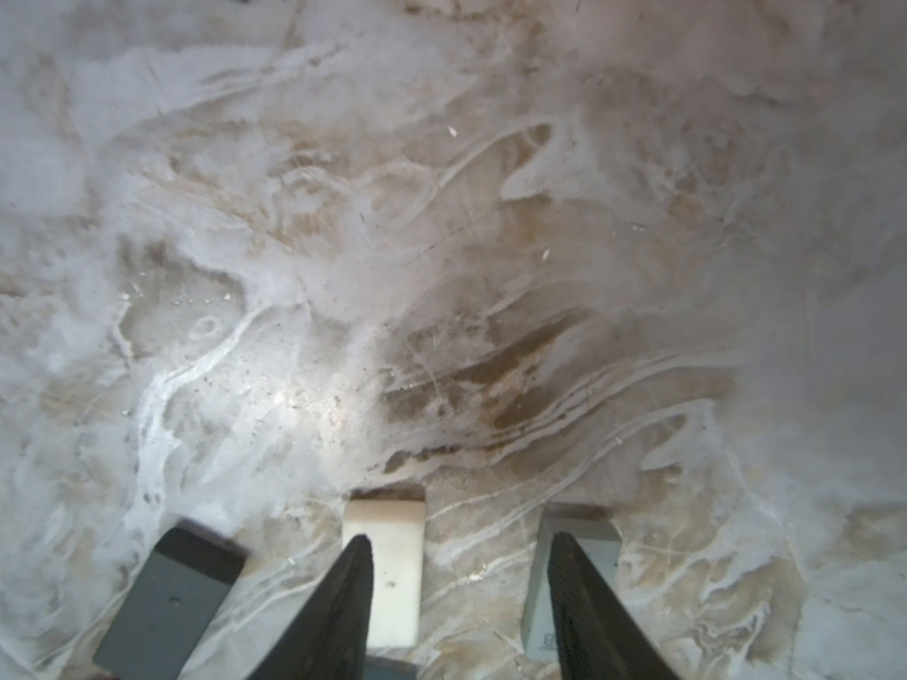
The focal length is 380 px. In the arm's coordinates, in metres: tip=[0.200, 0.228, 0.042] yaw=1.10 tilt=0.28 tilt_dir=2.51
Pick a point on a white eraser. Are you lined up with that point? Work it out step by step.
White eraser: at (398, 565)
Going straight down, the gripper lands at: (461, 488)
Gap right in the image: about -0.020 m
Gap up in the image: about -0.020 m
Image right, in the arm's axes = (cos(yaw), sin(yaw)) = (cos(1.10), sin(1.10)) = (0.454, 0.891)
Image up, in the arm's axes = (-sin(yaw), cos(yaw)) = (-0.891, 0.454)
Move = gap right * image right + gap up * image up = -0.020 * (0.454, 0.891) + (-0.020) * (-0.891, 0.454) = (0.009, -0.027) m
New position = tip + move = (0.200, 0.228) + (0.009, -0.027) = (0.209, 0.201) m
Distance to move = sqrt(0.009^2 + (-0.027)^2) = 0.028 m
Lined up (within 0.02 m)? 0.028 >= 0.02, so no
